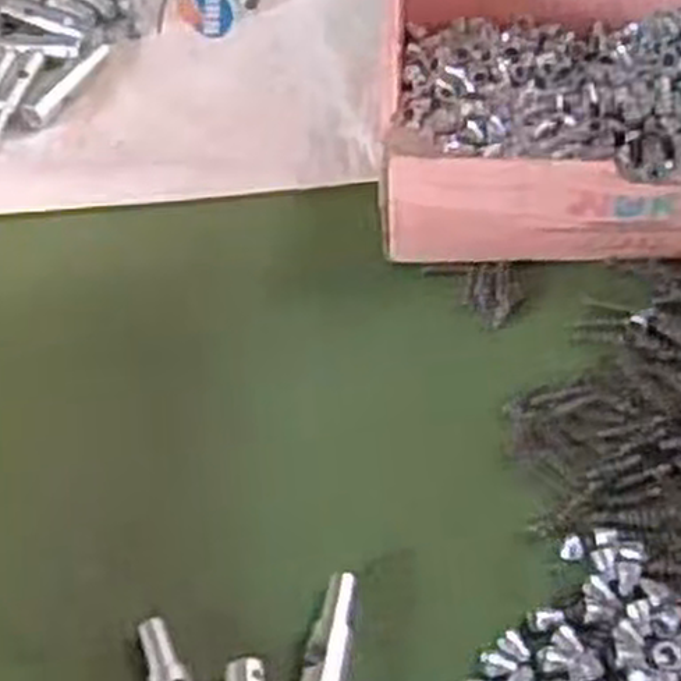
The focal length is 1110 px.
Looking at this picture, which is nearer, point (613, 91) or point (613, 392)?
point (613, 392)

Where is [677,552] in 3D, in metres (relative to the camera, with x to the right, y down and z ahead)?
(0.102, 0.064, 0.335)

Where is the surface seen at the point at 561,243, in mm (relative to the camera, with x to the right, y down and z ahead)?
(79, -34, 388)

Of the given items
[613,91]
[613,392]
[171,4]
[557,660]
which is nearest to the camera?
[557,660]

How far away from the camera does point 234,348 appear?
0.402 meters

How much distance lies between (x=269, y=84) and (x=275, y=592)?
0.229 meters

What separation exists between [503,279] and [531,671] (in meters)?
0.137

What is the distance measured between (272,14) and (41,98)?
0.111 m

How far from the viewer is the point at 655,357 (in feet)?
1.205

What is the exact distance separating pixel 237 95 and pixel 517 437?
206mm

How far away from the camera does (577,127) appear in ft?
1.407

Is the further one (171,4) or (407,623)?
(171,4)

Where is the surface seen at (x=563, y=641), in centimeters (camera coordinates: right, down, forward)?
(6.4, 8.6, 32.4)

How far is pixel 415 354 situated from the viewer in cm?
38.7

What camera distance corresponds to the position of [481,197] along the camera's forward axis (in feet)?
1.228

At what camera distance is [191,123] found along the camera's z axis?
46.8 centimetres

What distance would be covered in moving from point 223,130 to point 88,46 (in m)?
0.079

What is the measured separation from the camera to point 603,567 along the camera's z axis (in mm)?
335

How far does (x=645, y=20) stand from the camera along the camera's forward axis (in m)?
0.455

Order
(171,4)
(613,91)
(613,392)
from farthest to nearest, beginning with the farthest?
(171,4), (613,91), (613,392)

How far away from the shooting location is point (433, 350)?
0.386 meters

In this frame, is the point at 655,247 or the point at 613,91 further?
the point at 613,91

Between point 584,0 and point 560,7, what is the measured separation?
0.41 inches
